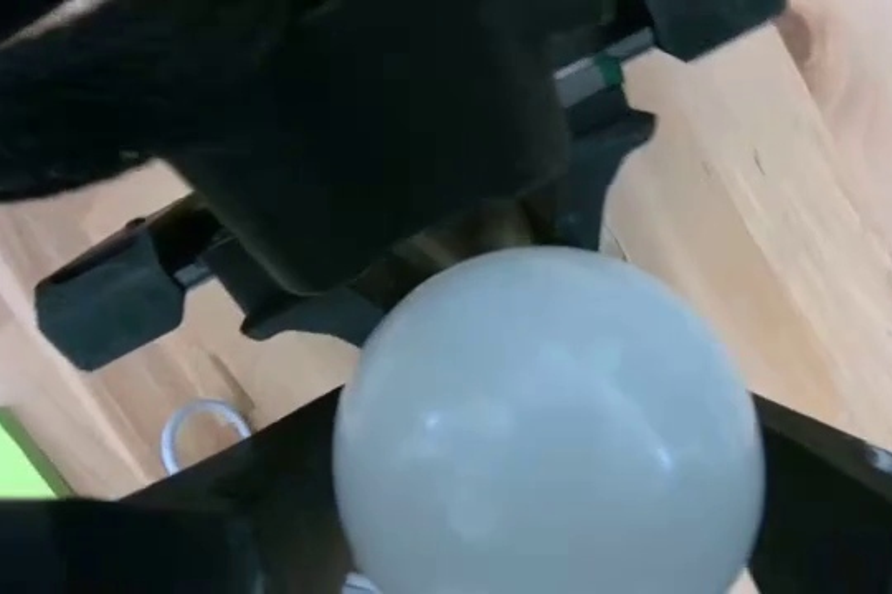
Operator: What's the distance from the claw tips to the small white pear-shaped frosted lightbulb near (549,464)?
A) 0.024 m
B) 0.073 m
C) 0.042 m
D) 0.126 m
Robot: C) 0.042 m
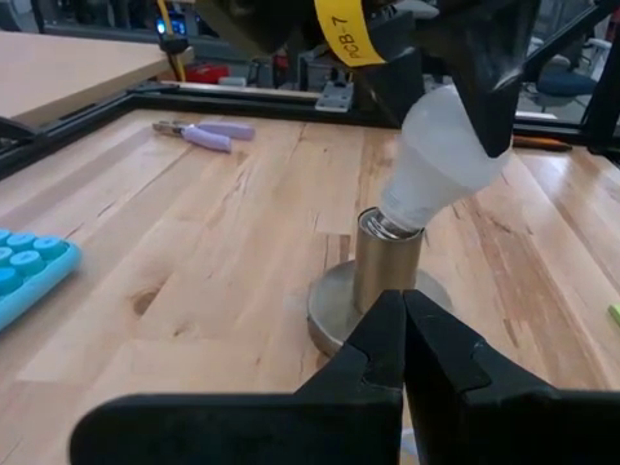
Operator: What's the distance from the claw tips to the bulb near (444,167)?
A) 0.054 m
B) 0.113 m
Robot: B) 0.113 m
